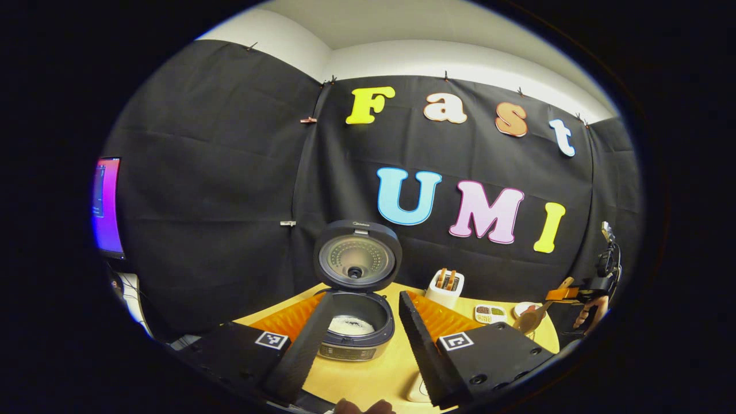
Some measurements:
Which one's further back, the spot at (437, 323) or the spot at (518, 158)? Tell me briefly.
The spot at (518, 158), I'd say.

I want the one farther from the camera, the spot at (485, 219) or the spot at (367, 200). Answer in a sentence.
The spot at (367, 200) is deeper.

Please compare the spot at (438, 318) and the spot at (267, 125) and say which is nearer to the camera. Answer in a sentence.
It's the spot at (438, 318).

21 inches — is the spot at (368, 159) closer than that to the camera? Reply YES or NO.
NO

Distance of the spot at (438, 318) relative to the spot at (368, 159)? Tell me briefly.
roughly 38.8 inches

Straight-line distance, the spot at (267, 125) to the spot at (485, 219)? Tell me briefly.
Somewhere around 49.9 inches.

